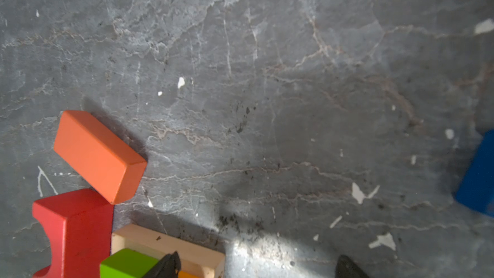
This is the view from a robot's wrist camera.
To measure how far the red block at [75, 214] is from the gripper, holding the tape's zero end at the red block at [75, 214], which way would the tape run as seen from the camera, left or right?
right
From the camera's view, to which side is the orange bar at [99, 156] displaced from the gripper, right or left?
left
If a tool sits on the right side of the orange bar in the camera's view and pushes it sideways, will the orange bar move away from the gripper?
yes
